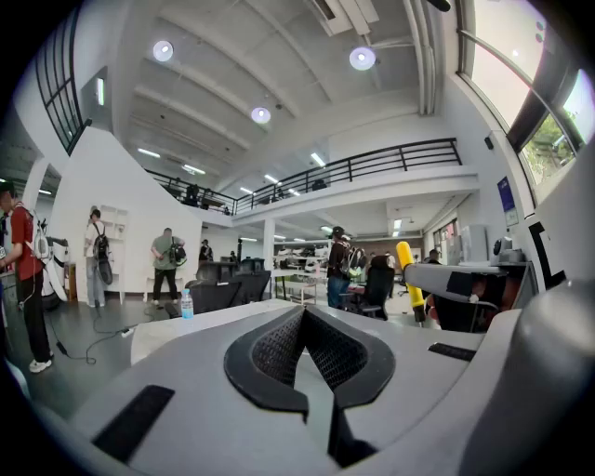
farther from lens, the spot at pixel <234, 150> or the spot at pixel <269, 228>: the spot at pixel <234, 150>
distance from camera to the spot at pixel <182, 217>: 2.9 metres
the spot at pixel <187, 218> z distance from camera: 3.1 metres
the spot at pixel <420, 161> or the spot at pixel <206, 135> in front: the spot at pixel <420, 161>
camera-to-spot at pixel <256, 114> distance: 2.9 metres
